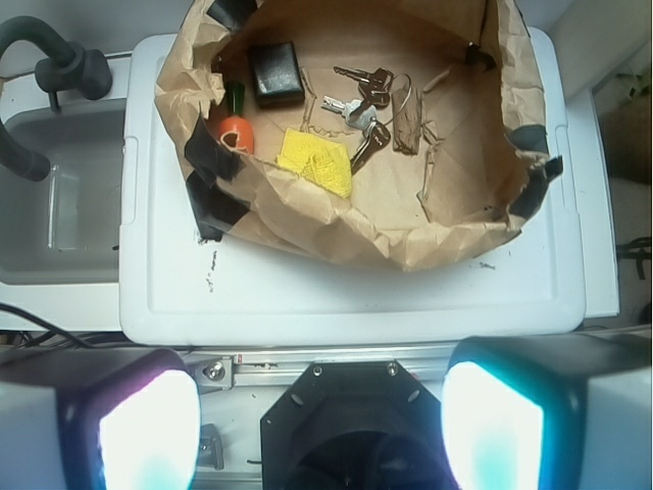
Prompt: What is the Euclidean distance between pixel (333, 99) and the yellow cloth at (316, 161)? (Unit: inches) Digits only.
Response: 3.1

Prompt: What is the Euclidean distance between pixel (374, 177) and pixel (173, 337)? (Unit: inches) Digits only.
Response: 10.2

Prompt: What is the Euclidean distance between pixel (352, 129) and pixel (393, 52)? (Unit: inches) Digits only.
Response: 4.0

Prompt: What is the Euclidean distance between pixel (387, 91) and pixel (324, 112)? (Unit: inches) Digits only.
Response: 2.8

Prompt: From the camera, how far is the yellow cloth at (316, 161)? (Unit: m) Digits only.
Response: 0.328

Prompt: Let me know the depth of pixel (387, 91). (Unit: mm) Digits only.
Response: 354

